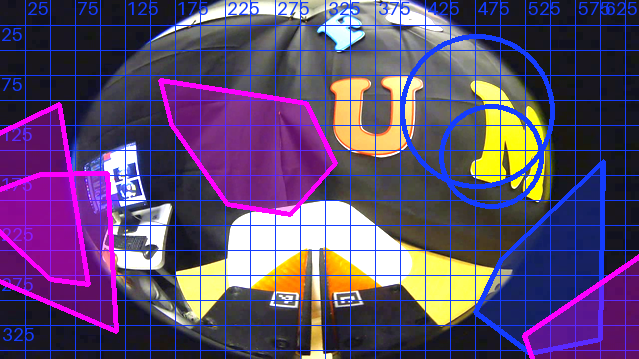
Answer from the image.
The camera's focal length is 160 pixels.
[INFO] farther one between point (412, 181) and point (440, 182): point (412, 181)
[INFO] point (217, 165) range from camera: 60 cm
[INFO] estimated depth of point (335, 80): 44 cm
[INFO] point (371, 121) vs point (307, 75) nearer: point (371, 121)
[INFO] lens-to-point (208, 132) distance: 53 cm
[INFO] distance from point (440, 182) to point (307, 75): 62 cm
